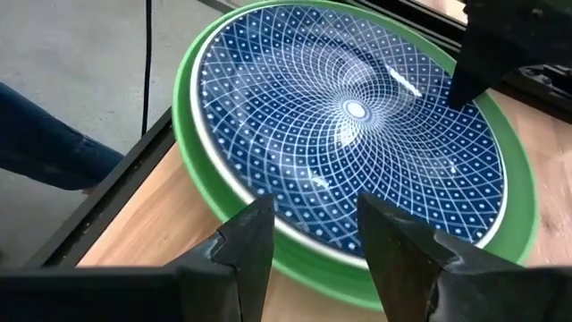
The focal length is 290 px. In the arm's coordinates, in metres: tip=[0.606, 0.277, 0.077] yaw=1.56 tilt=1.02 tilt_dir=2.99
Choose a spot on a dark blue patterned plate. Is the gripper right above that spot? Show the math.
Dark blue patterned plate: pixel (328, 124)
Spot straight below the gripper: (290, 243)
Gap right in the image ≈ 0.032 m
Gap up in the image ≈ 0.096 m
Image right, in the arm's axes = (cos(yaw), sin(yaw)) = (cos(1.56), sin(1.56)) = (0.011, 1.000)
Image up, in the arm's axes = (-sin(yaw), cos(yaw)) = (-1.000, 0.011)
Move = gap right * image right + gap up * image up = 0.032 * (0.011, 1.000) + 0.096 * (-1.000, 0.011) = (-0.096, 0.033) m
New position = tip + move = (0.606, 0.277) + (-0.096, 0.033) = (0.510, 0.310) m
Distance to move = sqrt((-0.096)^2 + 0.033^2) = 0.102 m
Lined up (within 0.02 m)? 0.102 >= 0.02, so no
